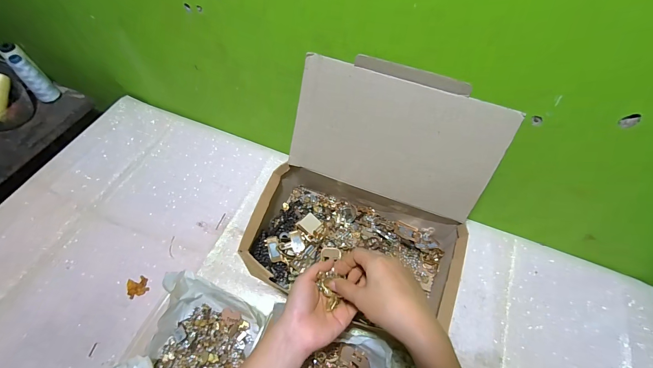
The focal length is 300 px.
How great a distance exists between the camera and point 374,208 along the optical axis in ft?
1.912

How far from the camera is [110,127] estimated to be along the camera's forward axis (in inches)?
27.36

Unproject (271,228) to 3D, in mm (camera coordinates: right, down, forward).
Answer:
(-103, 83, 568)

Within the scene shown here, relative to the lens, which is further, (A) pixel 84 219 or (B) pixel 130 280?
(A) pixel 84 219

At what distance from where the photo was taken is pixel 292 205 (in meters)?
0.595

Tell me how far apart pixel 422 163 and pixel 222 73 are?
1.312ft

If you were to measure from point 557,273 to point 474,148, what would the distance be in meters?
0.315

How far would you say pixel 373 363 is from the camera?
47.1cm

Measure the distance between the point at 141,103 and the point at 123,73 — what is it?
2.90 inches

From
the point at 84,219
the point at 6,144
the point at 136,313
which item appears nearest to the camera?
the point at 136,313

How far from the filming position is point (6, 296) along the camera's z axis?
515mm

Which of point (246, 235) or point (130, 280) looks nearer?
point (246, 235)

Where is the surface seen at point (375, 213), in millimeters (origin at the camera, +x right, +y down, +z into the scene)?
(96, 58, 593)

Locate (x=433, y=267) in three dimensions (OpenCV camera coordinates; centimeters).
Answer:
(19.3, 14.9, 54.2)

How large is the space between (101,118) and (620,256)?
3.631 feet

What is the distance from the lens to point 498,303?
52.9 centimetres

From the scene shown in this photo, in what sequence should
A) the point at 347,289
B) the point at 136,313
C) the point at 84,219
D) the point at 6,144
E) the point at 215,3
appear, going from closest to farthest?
the point at 347,289 → the point at 215,3 → the point at 136,313 → the point at 84,219 → the point at 6,144

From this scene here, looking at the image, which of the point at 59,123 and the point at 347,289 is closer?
the point at 347,289

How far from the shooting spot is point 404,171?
48.6cm

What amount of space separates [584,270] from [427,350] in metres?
0.468

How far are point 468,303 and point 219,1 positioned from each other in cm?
63.3

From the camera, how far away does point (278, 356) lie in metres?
0.317

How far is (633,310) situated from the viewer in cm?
50.8
